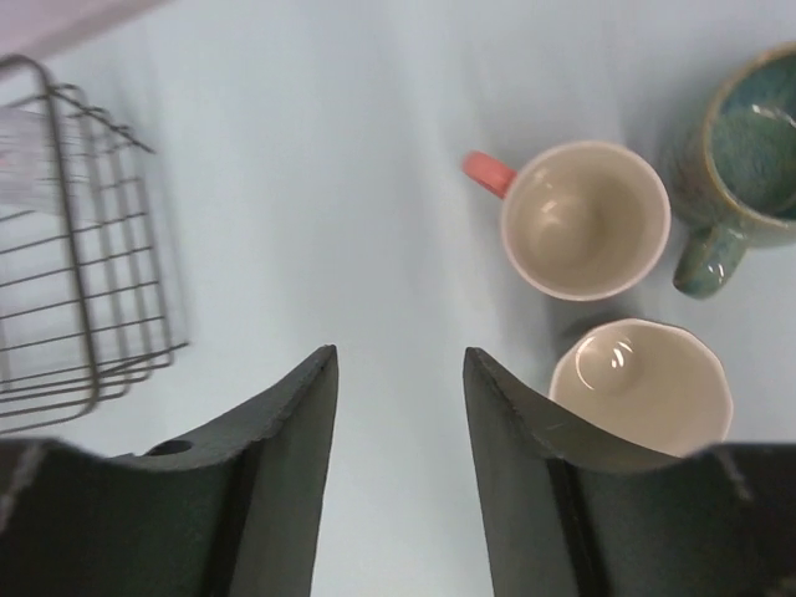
(1) Does the dish rack at 87,328 appear somewhere other than right of the photo's centre?
a. yes
b. no
Solution: a. yes
(2) When passing the cup at 585,220 over to the mug at 728,167, does the object travel leftward in the photo?
a. no
b. yes
Solution: a. no
(3) Rotate the picture so its left edge becomes the top. Is the cup at 585,220 now below or above the mug at 728,167?
a. above
b. below
Solution: a. above
